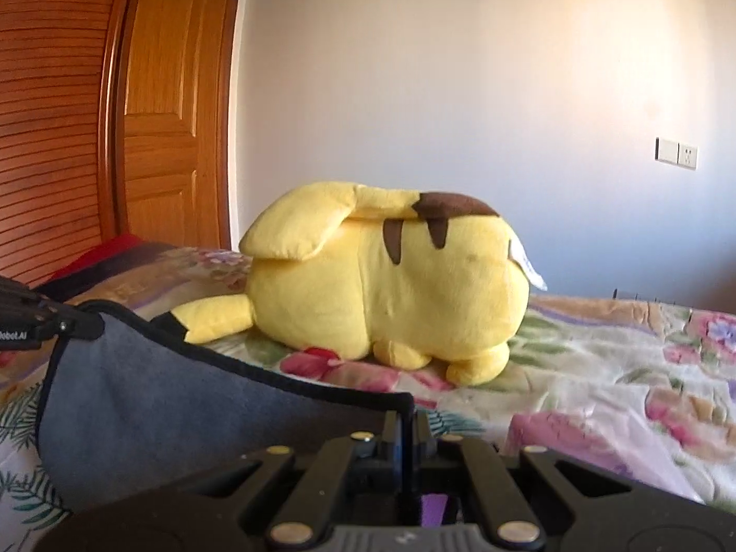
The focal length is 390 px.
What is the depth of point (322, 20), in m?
1.224
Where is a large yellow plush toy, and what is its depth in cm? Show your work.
Location: (409, 277)
Edges: (348, 359), (375, 187)
Size in the image = √((375 - 348)² + (359 - 187)²) = 174 px
Physical size ≈ 21.6 cm
Depth = focal length · physical size / size in the image = 390 · 21.6 / 174 = 48.4 cm
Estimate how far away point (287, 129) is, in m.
1.475
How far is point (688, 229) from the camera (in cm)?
110.4
